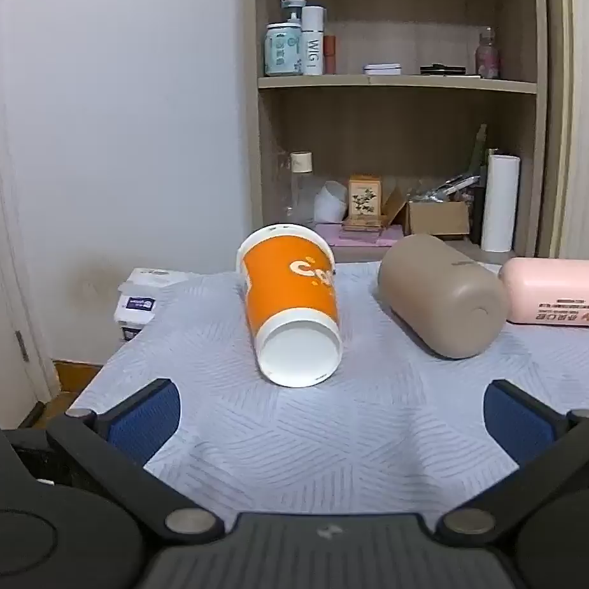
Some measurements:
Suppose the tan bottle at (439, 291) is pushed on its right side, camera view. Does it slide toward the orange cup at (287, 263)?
Yes.

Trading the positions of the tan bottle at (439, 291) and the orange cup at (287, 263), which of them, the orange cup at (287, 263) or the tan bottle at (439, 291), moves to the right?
The orange cup.

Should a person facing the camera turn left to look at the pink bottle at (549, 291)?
Yes.

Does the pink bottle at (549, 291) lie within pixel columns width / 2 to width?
Yes.

